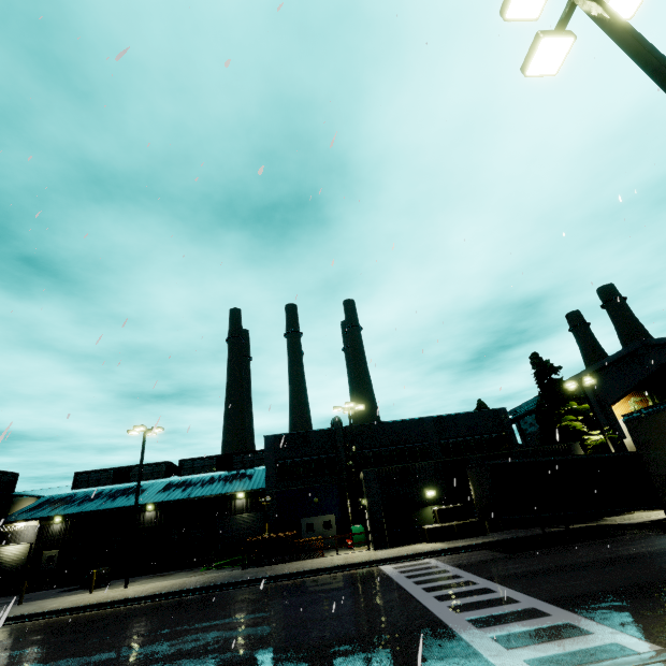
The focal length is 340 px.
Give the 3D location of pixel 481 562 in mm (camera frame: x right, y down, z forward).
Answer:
(6733, 10448, 15518)

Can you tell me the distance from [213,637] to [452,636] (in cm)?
706

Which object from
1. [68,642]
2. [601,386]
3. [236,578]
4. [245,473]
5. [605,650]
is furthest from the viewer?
[601,386]

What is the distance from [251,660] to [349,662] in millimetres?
2539

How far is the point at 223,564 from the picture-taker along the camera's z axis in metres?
26.0

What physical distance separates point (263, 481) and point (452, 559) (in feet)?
71.4

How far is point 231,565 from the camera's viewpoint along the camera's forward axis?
86.9 ft

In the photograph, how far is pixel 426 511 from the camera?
24.1 m

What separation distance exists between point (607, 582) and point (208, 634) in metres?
12.1

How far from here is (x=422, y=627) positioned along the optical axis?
8.58 meters

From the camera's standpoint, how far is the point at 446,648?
7229 millimetres

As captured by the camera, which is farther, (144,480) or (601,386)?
(601,386)

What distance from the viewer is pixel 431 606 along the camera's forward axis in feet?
33.4

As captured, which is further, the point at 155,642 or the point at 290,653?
the point at 155,642

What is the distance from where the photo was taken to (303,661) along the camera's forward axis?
7.60 m

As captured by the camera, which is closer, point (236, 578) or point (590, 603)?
point (590, 603)

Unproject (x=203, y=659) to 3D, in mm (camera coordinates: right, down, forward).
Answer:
(-3251, 8190, 8567)

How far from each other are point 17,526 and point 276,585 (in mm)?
32680

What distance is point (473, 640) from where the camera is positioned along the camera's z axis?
7407mm

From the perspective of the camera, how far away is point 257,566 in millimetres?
22465

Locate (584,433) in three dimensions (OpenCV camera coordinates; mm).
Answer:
(22044, 8888, 30027)

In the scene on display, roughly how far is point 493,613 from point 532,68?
41.4ft

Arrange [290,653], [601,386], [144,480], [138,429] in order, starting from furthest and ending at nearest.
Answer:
[601,386] → [144,480] → [138,429] → [290,653]
